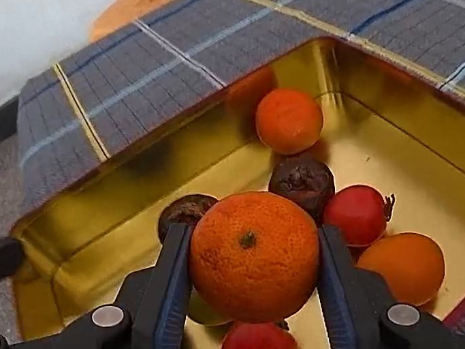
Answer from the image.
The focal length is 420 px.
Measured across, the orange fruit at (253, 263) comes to 3.4 centimeters.
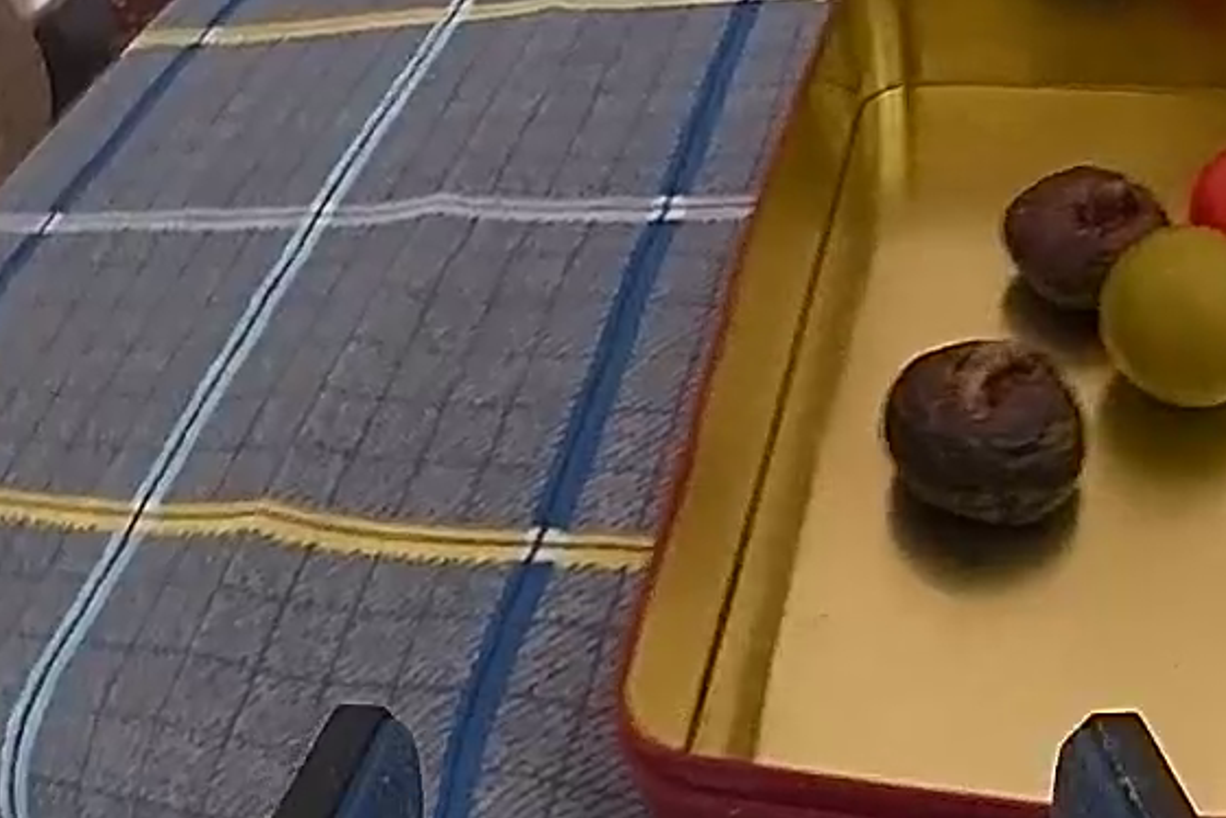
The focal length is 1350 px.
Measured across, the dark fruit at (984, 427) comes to 3.8 centimeters.
